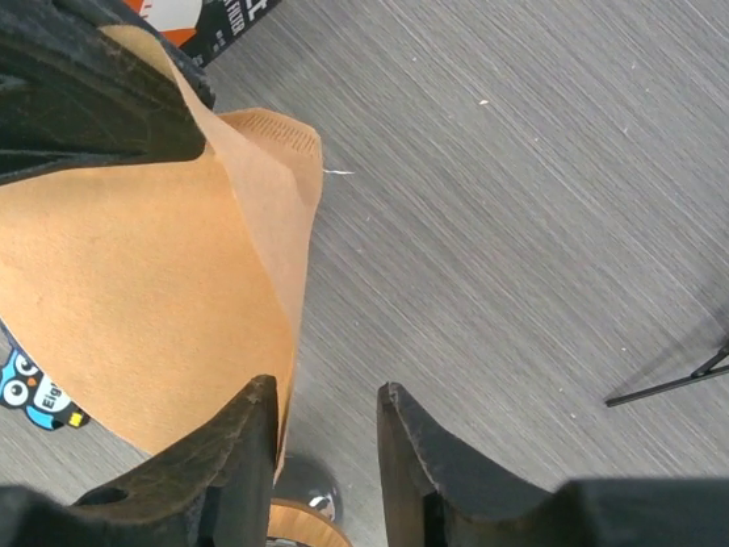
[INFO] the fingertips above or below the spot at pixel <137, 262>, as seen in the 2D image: below
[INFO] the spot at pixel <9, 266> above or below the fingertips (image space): above
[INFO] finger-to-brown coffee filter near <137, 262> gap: 6cm
